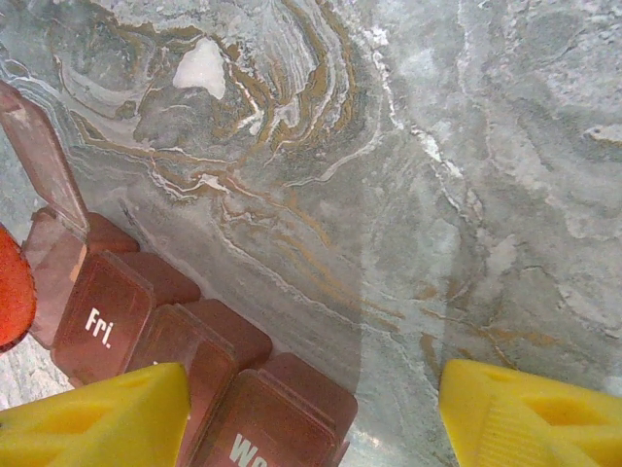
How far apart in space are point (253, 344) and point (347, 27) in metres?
0.091

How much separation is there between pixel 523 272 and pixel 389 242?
3.2 centimetres

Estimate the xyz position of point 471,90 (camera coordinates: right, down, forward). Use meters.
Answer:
(0.039, -0.035, 0.093)

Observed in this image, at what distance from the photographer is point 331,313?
0.105 m

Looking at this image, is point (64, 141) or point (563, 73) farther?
point (64, 141)

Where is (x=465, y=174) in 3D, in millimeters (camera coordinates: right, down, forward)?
(38, -15, 93)

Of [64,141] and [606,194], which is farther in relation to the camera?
[64,141]

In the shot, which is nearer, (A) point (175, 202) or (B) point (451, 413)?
(B) point (451, 413)

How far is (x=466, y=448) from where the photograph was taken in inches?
3.22

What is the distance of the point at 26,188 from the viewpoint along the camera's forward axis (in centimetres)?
15.3

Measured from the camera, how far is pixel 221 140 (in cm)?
11.9

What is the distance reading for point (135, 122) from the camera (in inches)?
5.21

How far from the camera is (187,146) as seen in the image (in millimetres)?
124

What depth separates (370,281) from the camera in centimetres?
10.1

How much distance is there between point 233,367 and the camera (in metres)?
0.094

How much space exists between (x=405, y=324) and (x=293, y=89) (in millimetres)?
73

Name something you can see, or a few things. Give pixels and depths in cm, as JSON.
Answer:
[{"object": "marble table", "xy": [457, 195], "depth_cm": 9.4}]

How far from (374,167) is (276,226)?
0.033 metres
